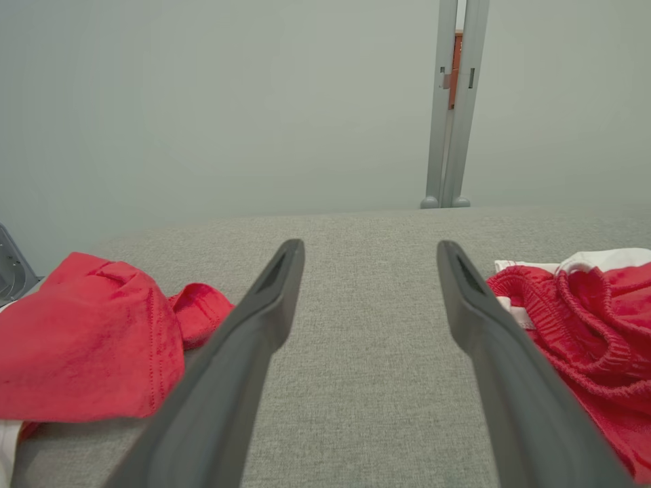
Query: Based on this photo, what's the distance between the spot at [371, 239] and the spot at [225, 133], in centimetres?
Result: The real-world distance between the spot at [371, 239] and the spot at [225, 133] is approximately 44.7 cm.
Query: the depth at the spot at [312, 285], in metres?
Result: Measured from the camera, the spot at [312, 285] is 0.294 m away.
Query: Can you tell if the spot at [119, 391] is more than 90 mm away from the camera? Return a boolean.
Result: True
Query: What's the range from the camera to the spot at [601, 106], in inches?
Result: From the lens, the spot at [601, 106] is about 22.5 in away.
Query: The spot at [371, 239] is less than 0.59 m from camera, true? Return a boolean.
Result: True
